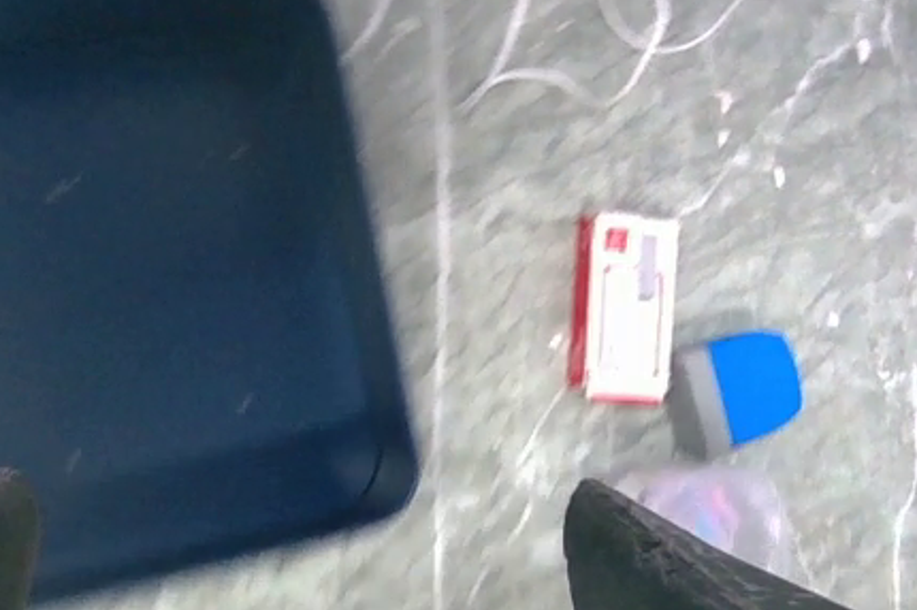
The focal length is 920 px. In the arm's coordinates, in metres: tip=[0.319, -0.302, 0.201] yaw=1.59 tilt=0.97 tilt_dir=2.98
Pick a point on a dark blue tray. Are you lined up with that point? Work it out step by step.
Dark blue tray: at (52, 173)
Spot straight below the gripper: (183, 456)
Error right in the image ≈ -0.048 m
Error up in the image ≈ 0.099 m
Image right, in the arm's axes = (cos(yaw), sin(yaw)) = (cos(1.59), sin(1.59)) = (-0.019, 1.000)
Image up, in the arm's axes = (-sin(yaw), cos(yaw)) = (-1.000, -0.019)
Move = error right × image right + error up × image up = -0.048 × (-0.019, 1.000) + 0.099 × (-1.000, -0.019) = (-0.098, -0.050) m
Goal = tip + move = (0.319, -0.302) + (-0.098, -0.050) = (0.221, -0.352) m
Distance to move = √((-0.098)² + (-0.050)²) = 0.110 m
Lined up (within 0.02 m)? 0.110 ≥ 0.02, so no
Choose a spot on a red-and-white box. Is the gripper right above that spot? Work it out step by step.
Red-and-white box: at (621, 320)
Spot straight below the gripper: (183, 456)
Error right in the image ≈ 0.167 m
Error up in the image ≈ 0.055 m
Image right, in the arm's axes = (cos(yaw), sin(yaw)) = (cos(1.59), sin(1.59)) = (-0.019, 1.000)
Image up, in the arm's axes = (-sin(yaw), cos(yaw)) = (-1.000, -0.019)
Move = error right × image right + error up × image up = 0.167 × (-0.019, 1.000) + 0.055 × (-1.000, -0.019) = (-0.058, 0.166) m
Goal = tip + move = (0.319, -0.302) + (-0.058, 0.166) = (0.261, -0.136) m
Distance to move = √((-0.058)² + 0.166²) = 0.176 m
Lined up (within 0.02 m)? 0.176 ≥ 0.02, so no
